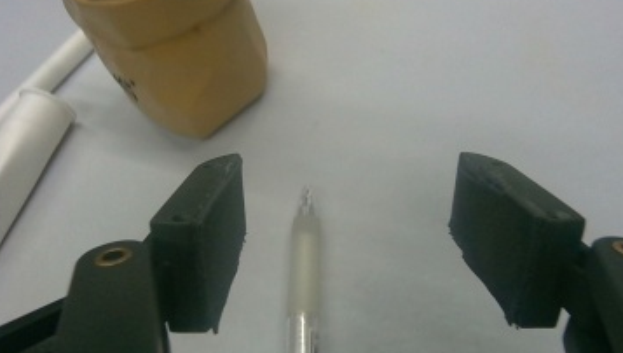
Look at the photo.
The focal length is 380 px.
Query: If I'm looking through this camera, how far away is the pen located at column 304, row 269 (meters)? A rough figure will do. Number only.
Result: 0.15
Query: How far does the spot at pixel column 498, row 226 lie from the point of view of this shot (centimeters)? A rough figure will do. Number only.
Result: 8
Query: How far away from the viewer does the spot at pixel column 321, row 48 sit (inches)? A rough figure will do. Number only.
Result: 9
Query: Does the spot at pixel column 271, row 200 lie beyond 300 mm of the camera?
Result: no
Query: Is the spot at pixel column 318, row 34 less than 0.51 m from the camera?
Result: yes
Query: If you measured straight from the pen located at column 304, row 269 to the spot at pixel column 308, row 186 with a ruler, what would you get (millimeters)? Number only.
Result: 39
